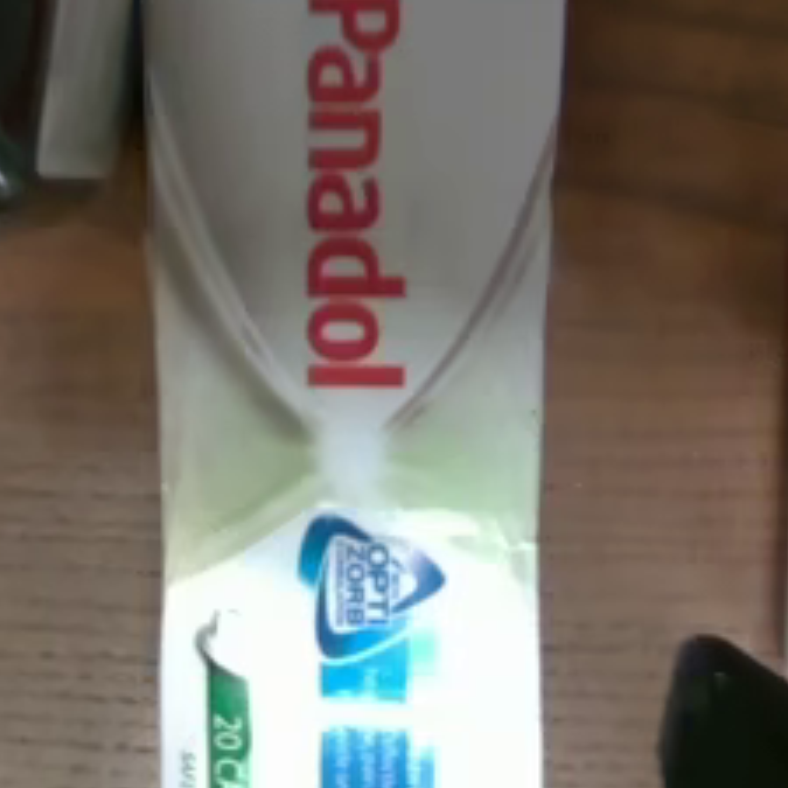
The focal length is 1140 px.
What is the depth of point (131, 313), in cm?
16.5
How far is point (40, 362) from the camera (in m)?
0.166
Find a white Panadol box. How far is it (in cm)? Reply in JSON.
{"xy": [351, 54], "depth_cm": 13.4}
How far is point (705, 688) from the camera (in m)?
0.086
